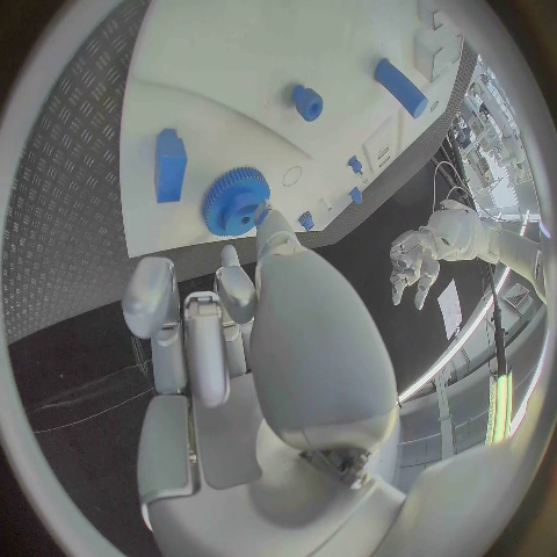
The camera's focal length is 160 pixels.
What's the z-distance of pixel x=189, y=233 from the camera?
0.136m

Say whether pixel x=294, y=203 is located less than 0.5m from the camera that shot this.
yes

